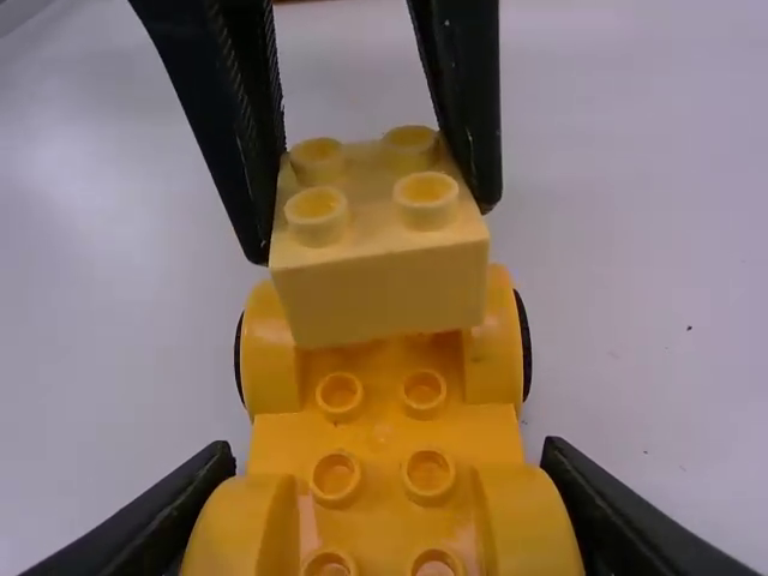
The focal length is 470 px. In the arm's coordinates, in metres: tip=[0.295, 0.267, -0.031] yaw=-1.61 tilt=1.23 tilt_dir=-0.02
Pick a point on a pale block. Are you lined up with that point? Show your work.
Pale block: pixel (378, 282)
Going straight down, the gripper lands at: (388, 466)
Error right in the image ≈ 0.001 m
Error up in the image ≈ 0.012 m
Image right, in the arm's axes = (cos(yaw), sin(yaw)) = (cos(-1.61), sin(-1.61)) = (-0.039, -0.999)
Image up, in the arm's axes = (-sin(yaw), cos(yaw)) = (0.999, -0.039)
Move = error right × image right + error up × image up = 0.001 × (-0.039, -0.999) + 0.012 × (0.999, -0.039) = (0.012, -0.001) m
New position = tip + move = (0.295, 0.267) + (0.012, -0.001) = (0.307, 0.266) m
Length of the move = √(0.012² + (-0.001)²) = 0.012 m
Lined up (within 0.02 m)? 0.012 < 0.02, so yes
